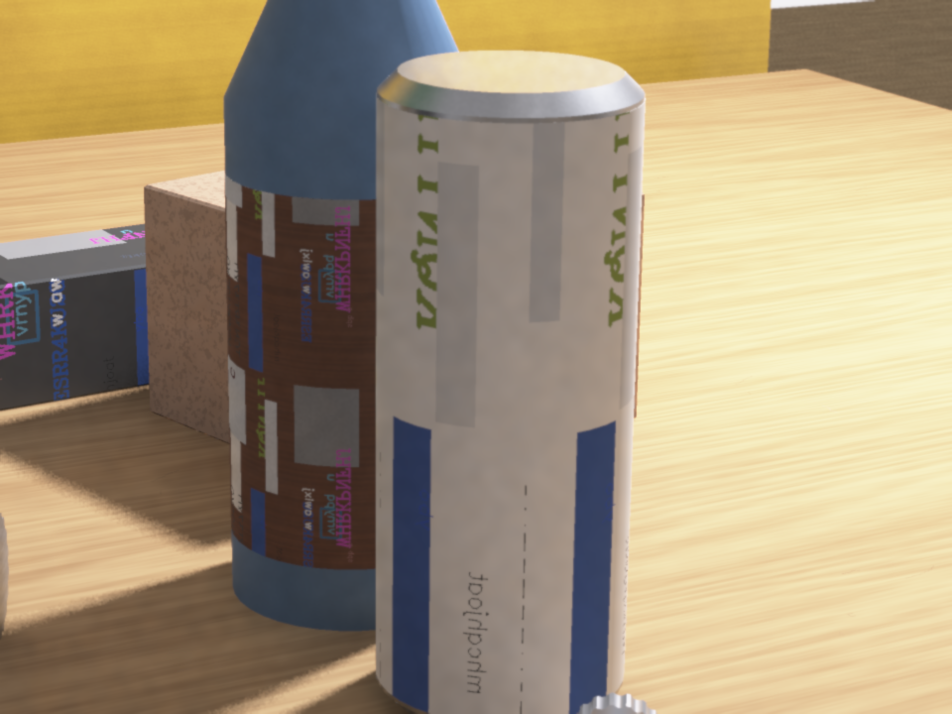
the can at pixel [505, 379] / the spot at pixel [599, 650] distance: 65 mm.
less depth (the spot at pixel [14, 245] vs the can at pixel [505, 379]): The can at pixel [505, 379].
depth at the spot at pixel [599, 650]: 479 mm.
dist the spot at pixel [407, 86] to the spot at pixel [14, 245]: 282 mm.
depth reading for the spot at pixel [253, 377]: 520 mm.
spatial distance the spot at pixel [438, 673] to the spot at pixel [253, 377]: 86 mm.
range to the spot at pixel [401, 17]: 500 mm.
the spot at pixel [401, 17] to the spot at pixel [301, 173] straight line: 40 mm.
